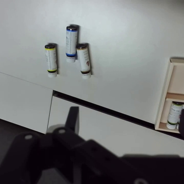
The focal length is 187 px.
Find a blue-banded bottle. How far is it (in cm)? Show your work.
Pixel: (71, 42)
Edge pixels: (70, 58), (72, 24)
Span in the image = √((72 - 70)² + (58 - 24)²) = 34 px
Actual span ≈ 7.4 cm
Depth = focal length · actual span / span in the image = 187 · 7.4 / 34 = 40.7 cm
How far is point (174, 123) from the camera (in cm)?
44.9
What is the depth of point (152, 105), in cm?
46.6
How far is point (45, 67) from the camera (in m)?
0.47
